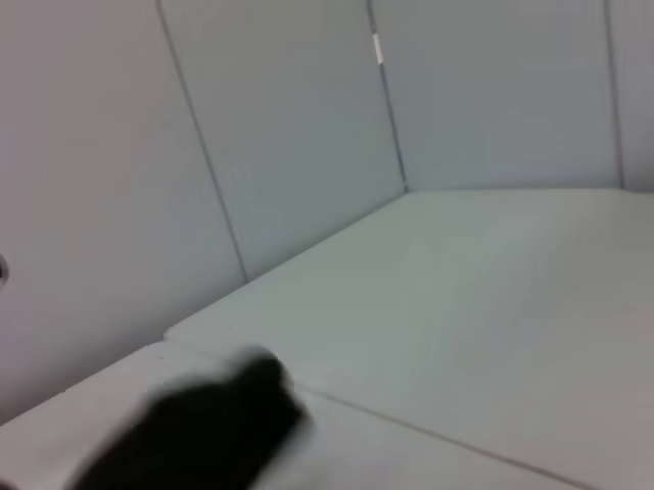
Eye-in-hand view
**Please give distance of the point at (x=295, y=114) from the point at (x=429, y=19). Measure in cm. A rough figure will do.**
27

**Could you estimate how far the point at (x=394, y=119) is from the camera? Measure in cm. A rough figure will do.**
117

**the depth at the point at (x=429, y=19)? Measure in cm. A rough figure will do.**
104

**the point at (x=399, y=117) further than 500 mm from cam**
Yes.

